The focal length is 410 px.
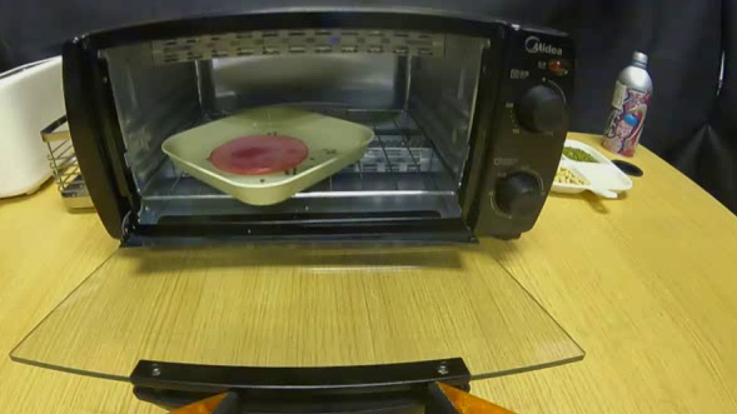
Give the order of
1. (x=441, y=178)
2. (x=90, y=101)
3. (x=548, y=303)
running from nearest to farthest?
(x=90, y=101) → (x=548, y=303) → (x=441, y=178)

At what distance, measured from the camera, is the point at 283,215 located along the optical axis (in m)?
0.273

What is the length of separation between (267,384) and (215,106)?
383 mm

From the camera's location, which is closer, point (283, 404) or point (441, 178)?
point (283, 404)

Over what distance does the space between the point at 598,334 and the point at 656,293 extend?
8.9 cm

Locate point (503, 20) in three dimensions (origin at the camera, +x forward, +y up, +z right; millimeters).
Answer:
(212, 131, 85)

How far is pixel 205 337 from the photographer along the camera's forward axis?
210 millimetres

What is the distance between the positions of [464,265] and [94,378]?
0.857ft

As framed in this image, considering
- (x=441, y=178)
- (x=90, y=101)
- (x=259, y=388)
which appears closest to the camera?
(x=259, y=388)

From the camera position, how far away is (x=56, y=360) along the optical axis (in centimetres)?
17.1

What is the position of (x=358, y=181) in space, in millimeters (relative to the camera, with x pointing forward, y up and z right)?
(315, 23, -8)

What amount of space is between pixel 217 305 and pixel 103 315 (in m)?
0.082

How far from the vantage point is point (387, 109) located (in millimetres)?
447

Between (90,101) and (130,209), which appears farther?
(130,209)

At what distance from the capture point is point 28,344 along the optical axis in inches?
6.90

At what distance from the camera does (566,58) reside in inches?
8.30

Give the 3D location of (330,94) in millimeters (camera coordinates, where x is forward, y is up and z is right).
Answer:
(449, 150, -42)

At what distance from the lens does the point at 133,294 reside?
0.763 ft

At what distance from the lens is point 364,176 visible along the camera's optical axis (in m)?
0.321

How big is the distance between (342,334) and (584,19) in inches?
28.18

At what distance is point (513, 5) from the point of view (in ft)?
1.825

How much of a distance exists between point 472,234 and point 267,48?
19.8 cm
